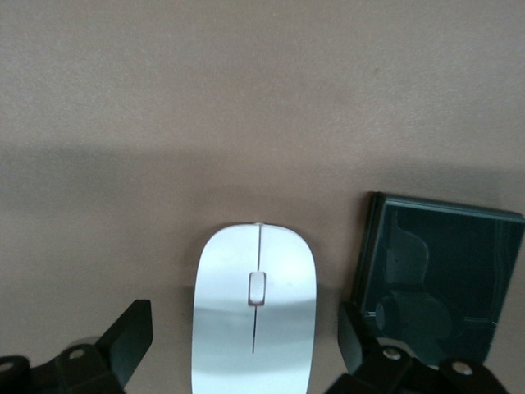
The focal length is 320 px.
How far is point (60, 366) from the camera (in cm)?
10.0
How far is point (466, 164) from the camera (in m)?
0.153
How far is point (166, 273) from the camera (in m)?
0.158
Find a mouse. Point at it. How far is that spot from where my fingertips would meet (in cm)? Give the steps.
Where the fingertips would meet: pixel (245, 320), depth ≈ 16.4 cm
Mouse: pixel (256, 285), depth ≈ 13.8 cm
Forward = object depth − fingertip depth = 13.8 − 16.4 = -2.6 cm
Right of the fingertips ≈ 0.7 cm
Down from the fingertips ≈ -2.5 cm
Total distance = √(forward² + right² + down²) = √((-2.6)² + 0.7² + (-2.5)²) = 3.7 cm
